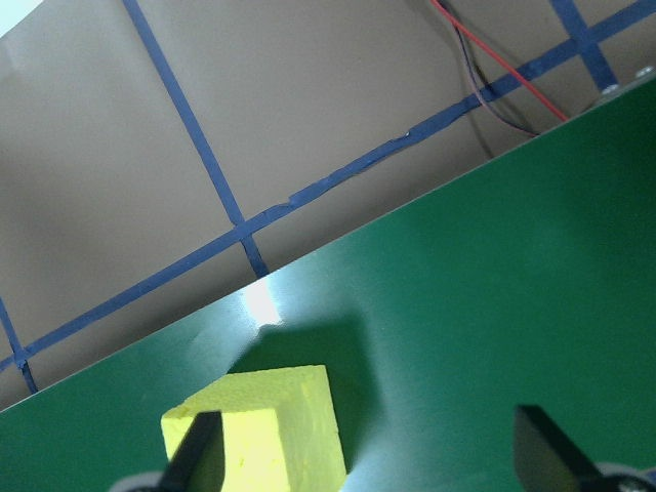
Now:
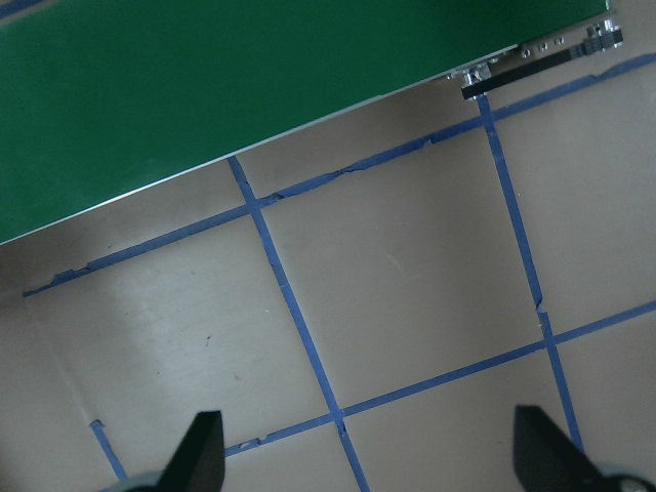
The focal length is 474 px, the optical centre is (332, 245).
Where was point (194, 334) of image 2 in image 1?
out of view
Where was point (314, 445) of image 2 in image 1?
out of view
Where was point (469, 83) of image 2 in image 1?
out of view
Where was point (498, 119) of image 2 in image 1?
out of view
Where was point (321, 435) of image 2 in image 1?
out of view
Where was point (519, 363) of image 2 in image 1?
out of view
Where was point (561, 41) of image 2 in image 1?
out of view
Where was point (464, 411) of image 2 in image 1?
out of view
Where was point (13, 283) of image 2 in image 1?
out of view
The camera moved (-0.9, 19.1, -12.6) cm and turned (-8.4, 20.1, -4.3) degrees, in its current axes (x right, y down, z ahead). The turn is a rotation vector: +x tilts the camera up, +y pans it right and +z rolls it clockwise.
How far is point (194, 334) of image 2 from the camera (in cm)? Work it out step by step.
Match in image 1: out of view, so can't triangulate
Depth: about 49.3 cm
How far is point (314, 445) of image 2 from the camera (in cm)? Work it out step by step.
Match in image 1: out of view, so can't triangulate
Depth: about 52.6 cm
